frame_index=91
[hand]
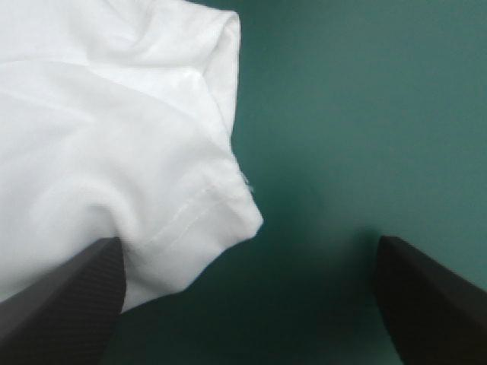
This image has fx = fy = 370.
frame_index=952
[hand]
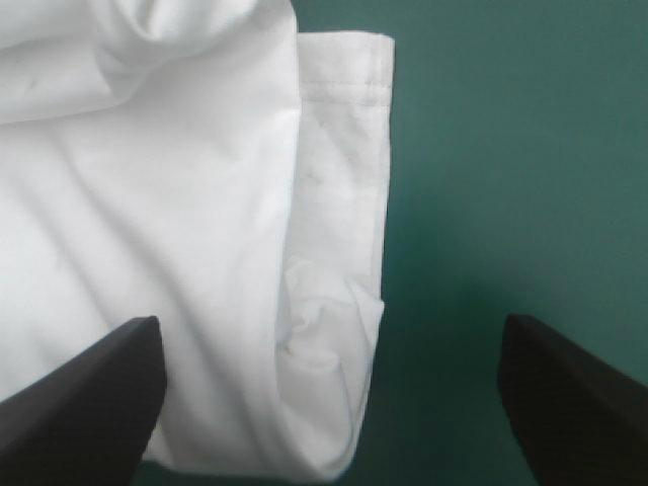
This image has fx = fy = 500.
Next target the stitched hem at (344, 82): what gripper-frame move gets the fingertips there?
Roughly 0.6 centimetres right, 5.7 centimetres up and 7.1 centimetres forward.
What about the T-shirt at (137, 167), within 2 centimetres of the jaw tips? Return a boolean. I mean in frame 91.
False
